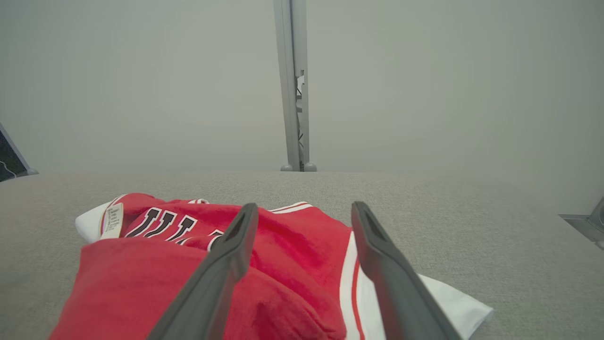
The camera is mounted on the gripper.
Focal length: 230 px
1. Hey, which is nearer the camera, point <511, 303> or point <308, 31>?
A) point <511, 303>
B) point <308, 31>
A) point <511, 303>
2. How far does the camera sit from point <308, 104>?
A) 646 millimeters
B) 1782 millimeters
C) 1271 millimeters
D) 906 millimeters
A) 646 millimeters
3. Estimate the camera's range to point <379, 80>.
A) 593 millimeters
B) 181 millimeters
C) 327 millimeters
A) 593 millimeters
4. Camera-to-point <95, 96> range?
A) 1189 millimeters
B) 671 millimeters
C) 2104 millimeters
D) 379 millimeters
B) 671 millimeters
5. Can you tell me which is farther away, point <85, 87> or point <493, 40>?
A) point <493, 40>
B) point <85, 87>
B) point <85, 87>
